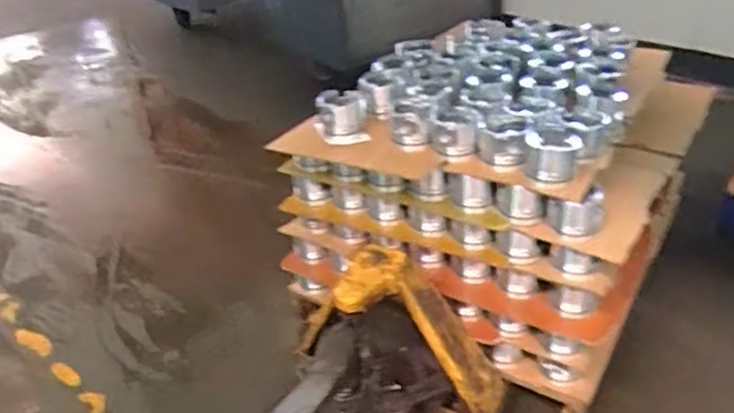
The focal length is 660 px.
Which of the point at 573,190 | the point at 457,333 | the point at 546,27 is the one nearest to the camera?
the point at 573,190

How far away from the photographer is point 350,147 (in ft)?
5.523

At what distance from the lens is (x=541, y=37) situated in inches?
78.79

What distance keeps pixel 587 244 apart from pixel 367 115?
0.627 metres

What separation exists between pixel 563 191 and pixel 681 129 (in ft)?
2.228

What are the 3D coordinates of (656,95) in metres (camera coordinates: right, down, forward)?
(0.834, -0.318, 1.857)

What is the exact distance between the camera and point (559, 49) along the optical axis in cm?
191.5

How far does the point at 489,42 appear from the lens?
6.544 feet

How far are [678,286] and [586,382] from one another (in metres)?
0.905

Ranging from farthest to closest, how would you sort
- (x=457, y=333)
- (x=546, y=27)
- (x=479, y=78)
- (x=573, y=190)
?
(x=546, y=27) → (x=479, y=78) → (x=457, y=333) → (x=573, y=190)

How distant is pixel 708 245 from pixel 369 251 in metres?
1.386

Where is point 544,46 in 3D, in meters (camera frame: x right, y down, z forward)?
(0.529, -0.476, 1.933)

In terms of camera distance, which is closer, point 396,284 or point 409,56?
point 396,284

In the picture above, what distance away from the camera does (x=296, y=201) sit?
1819 millimetres

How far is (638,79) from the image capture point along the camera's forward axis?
1.852 m

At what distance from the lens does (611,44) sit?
1.912 meters

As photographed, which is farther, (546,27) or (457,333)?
(546,27)

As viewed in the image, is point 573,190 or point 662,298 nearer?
point 573,190

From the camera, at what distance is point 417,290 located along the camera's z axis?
148.2cm

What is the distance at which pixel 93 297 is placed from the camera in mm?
2289

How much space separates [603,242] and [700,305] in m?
1.018

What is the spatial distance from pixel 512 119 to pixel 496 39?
1.940ft

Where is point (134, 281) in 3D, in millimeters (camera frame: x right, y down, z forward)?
(-779, 249, 2302)
